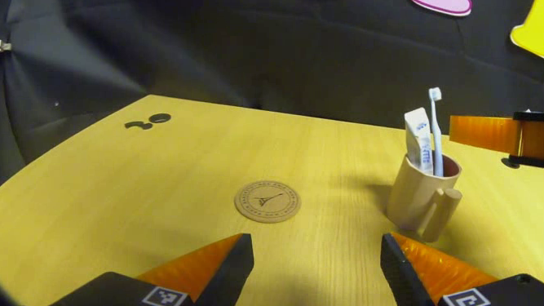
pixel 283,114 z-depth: 0.653m.
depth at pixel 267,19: 0.488m.
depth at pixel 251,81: 0.612m.
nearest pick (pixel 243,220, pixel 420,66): Pixel 243,220.
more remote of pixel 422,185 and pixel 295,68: Pixel 295,68.
